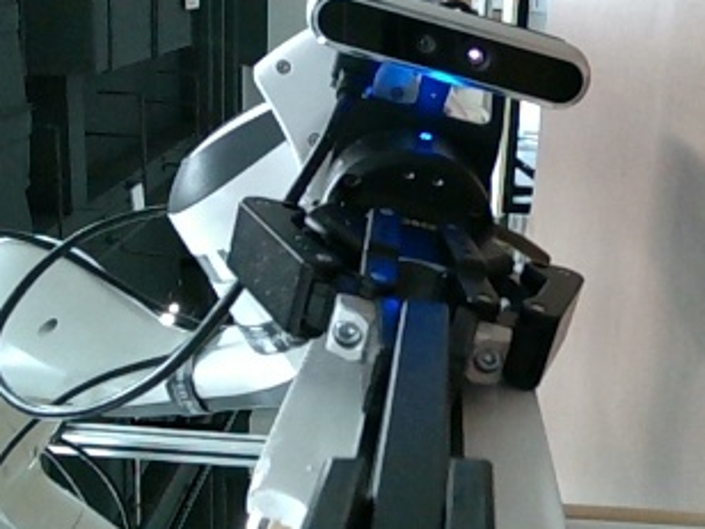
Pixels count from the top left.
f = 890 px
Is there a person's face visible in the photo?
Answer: No, there is no person's face visible in the photo.
In terms of depth, which comes first from the camera: pixel (335, 239) or pixel (509, 479)?
Answer: Pixel (509, 479)
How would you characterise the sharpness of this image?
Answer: Slightly soft and grainy
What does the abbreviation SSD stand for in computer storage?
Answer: Solid-state drive
Can you measure the point near (417, 392) to pixel (509, 479)? Round it. Spell it out.
Answer: Three centimetres
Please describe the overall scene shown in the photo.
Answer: A white robotic arm with a black gripper assembly and a rounded camera bar occupies the centre of the view, with blue light glowing on the mechanism. Black cables loop along the left side in front of a dark background. A plain, pale surface fills the right side.
